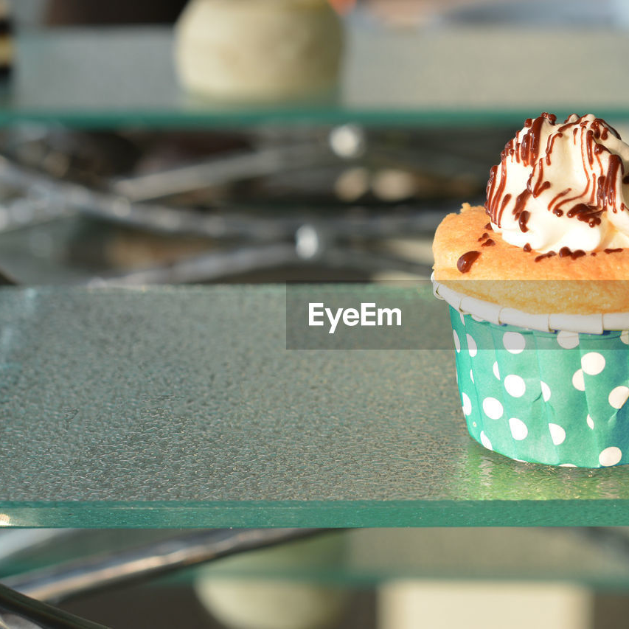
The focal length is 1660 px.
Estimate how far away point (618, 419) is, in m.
0.359
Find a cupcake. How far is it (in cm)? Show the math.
Pixel: (582, 300)
Endpoints: (577, 116), (591, 464)
Size in pixels = √((591 - 577)² + (464 - 116)²) = 348 px
Actual size ≈ 7.6 cm
Depth = focal length × actual size / size in pixels = 1660 × 7.6 / 348 = 36.3 cm
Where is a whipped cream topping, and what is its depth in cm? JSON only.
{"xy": [577, 189], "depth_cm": 37.2}
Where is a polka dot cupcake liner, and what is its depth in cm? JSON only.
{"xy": [582, 389], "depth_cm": 35.8}
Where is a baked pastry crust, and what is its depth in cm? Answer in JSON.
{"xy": [598, 272], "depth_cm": 35.3}
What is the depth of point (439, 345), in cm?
42.6
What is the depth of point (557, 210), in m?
0.365
